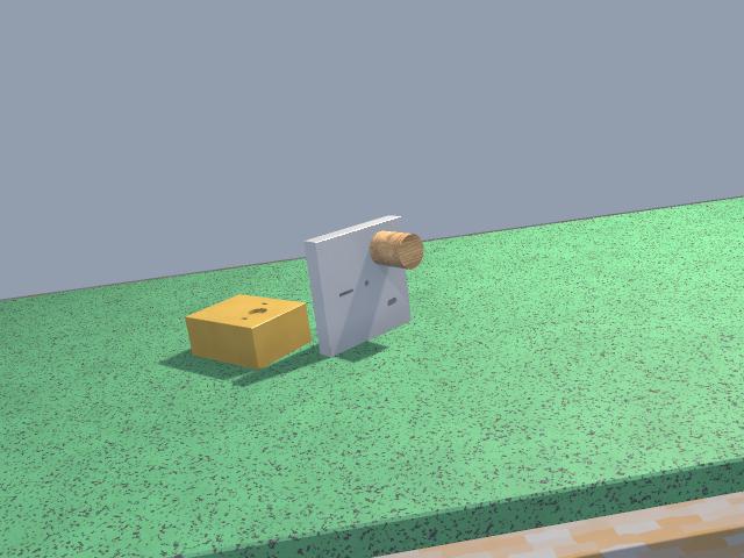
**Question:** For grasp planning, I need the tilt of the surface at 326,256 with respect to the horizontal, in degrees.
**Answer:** about 90 deg

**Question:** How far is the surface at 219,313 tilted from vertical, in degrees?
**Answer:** about 90 deg

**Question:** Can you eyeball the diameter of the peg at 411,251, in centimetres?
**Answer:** about 4.2 centimetres

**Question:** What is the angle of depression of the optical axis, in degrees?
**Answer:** about 16 deg

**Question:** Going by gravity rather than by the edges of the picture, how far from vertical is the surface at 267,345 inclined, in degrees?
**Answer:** about 0 deg

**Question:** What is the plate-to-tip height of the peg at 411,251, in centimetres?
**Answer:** about 5.0 centimetres

